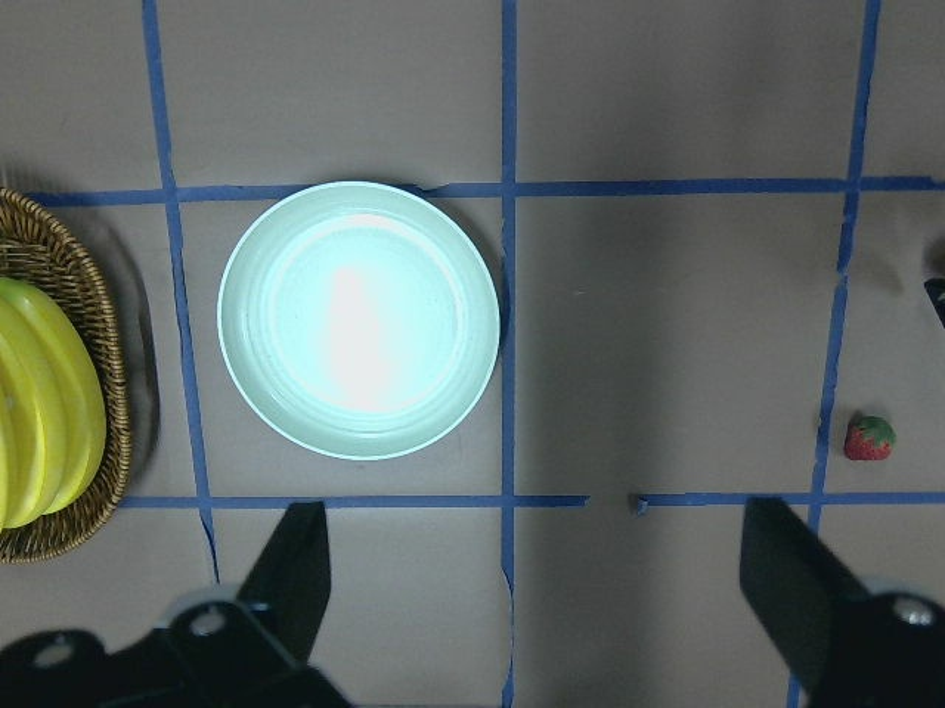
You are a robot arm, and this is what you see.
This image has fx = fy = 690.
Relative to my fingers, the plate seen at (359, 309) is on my left.
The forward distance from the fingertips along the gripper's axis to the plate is 13.3 inches.
